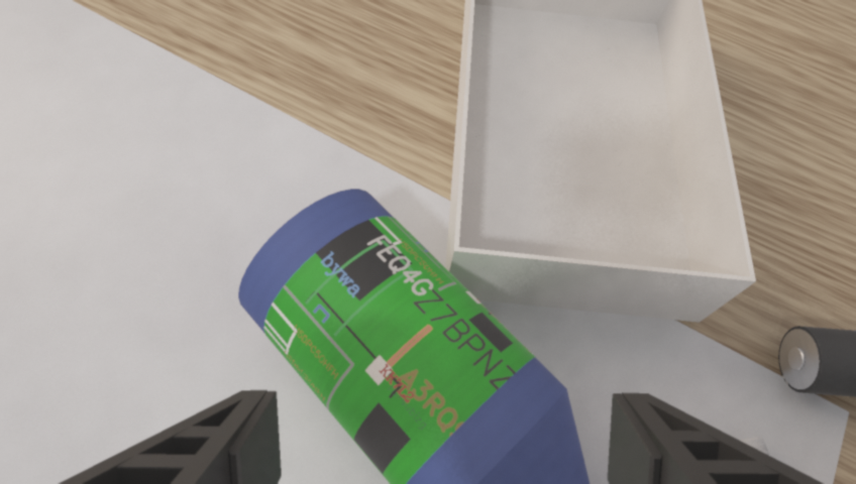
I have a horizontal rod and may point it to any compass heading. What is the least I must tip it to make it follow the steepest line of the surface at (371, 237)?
roughly 23°
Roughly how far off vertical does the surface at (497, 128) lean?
roughly 90°
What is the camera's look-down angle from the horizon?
roughly 62°
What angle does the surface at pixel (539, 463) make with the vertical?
roughly 57°
